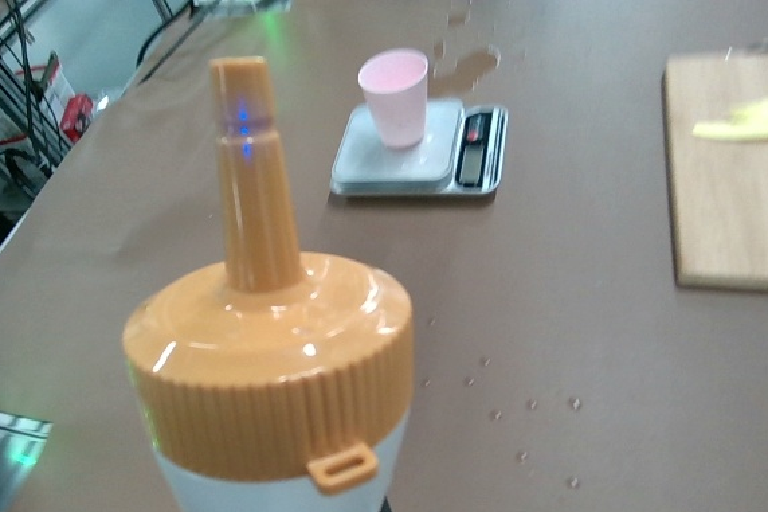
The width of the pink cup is 67 mm.
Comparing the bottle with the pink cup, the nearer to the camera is the bottle.
